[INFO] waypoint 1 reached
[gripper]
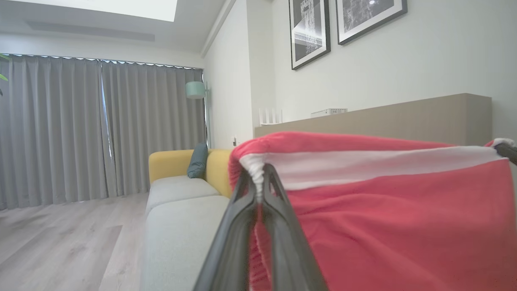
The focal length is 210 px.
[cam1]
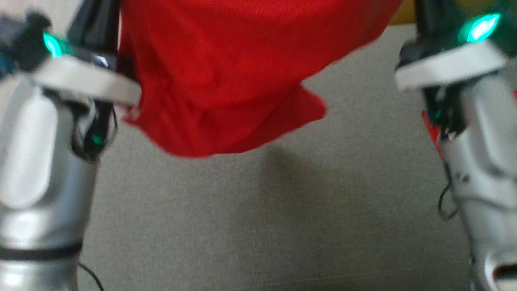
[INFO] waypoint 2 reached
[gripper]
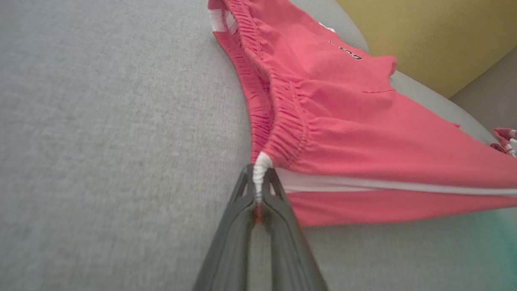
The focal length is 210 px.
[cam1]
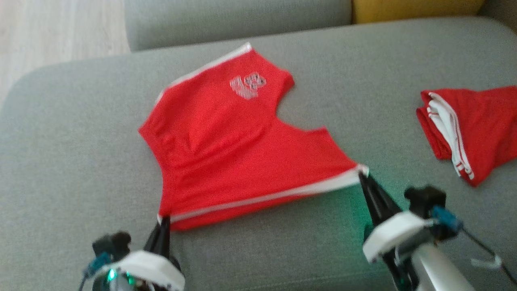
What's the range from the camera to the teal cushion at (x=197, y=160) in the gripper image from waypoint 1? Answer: It's 2.41 m away.
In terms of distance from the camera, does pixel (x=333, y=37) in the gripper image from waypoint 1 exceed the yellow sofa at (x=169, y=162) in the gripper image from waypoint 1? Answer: no
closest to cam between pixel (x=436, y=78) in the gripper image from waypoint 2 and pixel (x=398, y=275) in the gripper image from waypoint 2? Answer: Pixel (x=398, y=275) in the gripper image from waypoint 2 is nearer.
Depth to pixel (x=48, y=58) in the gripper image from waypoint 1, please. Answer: That's 2.73 m.
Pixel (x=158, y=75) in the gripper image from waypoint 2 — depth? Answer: Close to 0.14 m.
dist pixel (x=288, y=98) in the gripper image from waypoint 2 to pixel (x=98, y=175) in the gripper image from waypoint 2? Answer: My estimate is 0.11 m.
